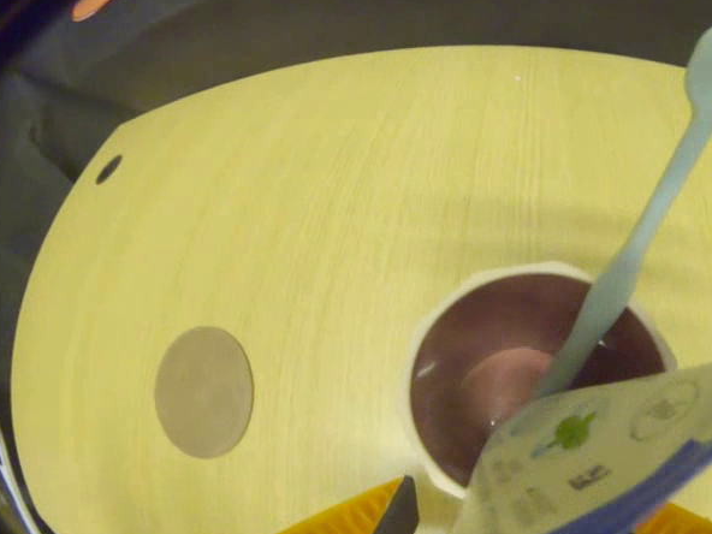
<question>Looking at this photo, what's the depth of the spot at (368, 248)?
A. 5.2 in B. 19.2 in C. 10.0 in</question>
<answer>C. 10.0 in</answer>
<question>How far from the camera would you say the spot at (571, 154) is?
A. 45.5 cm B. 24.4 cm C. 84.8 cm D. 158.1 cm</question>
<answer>B. 24.4 cm</answer>
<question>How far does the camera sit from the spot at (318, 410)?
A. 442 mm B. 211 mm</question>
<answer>B. 211 mm</answer>
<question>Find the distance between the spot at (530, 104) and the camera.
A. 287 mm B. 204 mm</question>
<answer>A. 287 mm</answer>
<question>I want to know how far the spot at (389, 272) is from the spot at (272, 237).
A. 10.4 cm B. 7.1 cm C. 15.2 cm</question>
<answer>A. 10.4 cm</answer>
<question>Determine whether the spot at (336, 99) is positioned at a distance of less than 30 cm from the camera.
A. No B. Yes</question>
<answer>A. No</answer>
